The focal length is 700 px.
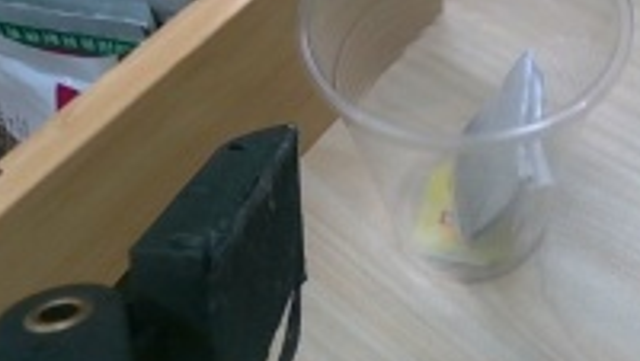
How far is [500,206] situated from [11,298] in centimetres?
11.6

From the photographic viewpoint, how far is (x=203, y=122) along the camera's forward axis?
196 mm

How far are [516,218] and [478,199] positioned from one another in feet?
0.07

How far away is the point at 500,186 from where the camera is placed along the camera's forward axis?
0.15 metres

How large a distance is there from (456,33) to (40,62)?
143mm

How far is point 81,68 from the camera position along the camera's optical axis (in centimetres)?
18.4

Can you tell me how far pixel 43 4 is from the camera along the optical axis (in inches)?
7.66

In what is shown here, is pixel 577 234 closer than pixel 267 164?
No

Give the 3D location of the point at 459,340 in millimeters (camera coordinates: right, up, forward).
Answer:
(41, -47, 203)

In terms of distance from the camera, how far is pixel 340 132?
24.7cm

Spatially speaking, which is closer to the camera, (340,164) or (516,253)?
(516,253)

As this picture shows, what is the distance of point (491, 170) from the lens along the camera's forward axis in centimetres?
14.3

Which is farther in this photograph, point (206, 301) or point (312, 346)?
point (312, 346)

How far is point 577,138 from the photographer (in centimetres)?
22.7

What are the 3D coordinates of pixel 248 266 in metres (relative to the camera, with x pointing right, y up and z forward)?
(-0.007, -0.009, 0.080)

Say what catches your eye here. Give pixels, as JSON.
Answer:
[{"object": "clear plastic cup", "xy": [468, 87]}]

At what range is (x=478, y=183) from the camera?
0.15 metres

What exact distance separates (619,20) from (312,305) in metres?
0.13
